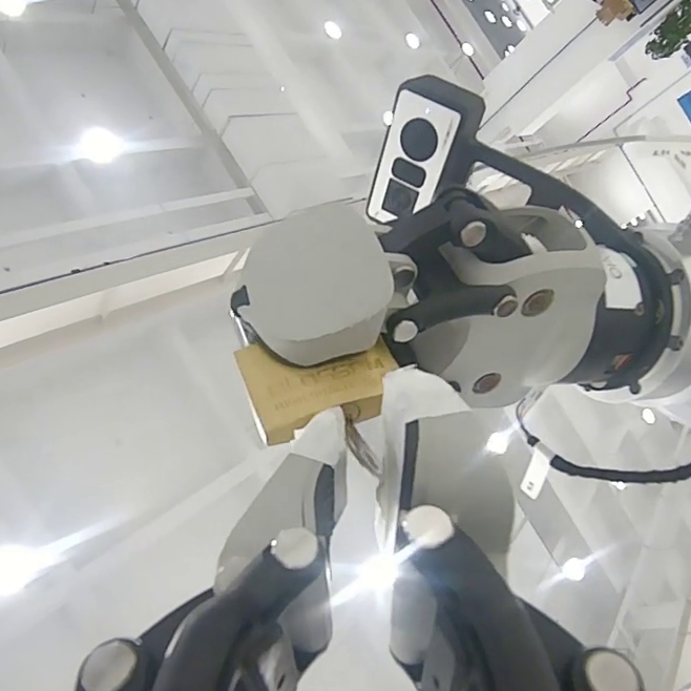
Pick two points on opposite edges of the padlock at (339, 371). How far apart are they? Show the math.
Real size ≈ 4.3 cm
Edge pixels: (248, 398), (392, 357)
Size in pixels = √((392 − 248)² + (398 − 357)²) = 150 px
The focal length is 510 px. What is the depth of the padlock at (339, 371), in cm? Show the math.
Depth = focal length × real size / size in pixels = 510 × 4.3 / 150 = 14.6 cm
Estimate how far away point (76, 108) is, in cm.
339.8
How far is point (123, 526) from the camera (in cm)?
291.4
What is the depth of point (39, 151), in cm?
311.9
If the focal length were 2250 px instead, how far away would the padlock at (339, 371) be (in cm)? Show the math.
Depth = focal length × real size / size in pixels = 2250 × 4.3 / 150 = 64.5 cm
